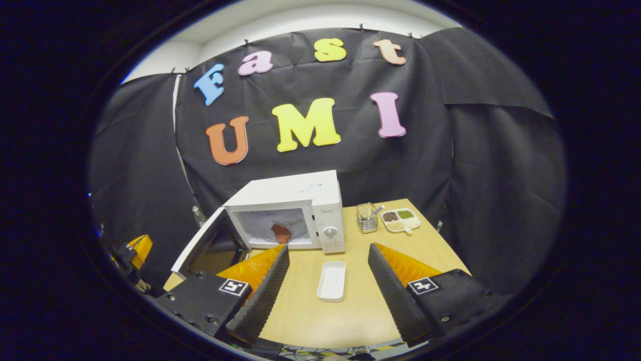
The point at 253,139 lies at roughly 86 cm from the camera.
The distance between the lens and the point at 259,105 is 78 cm.
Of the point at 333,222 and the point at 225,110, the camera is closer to the point at 333,222.
